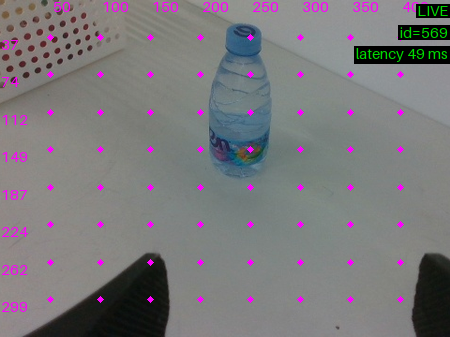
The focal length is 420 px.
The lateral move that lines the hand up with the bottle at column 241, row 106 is 1.4 inches left.
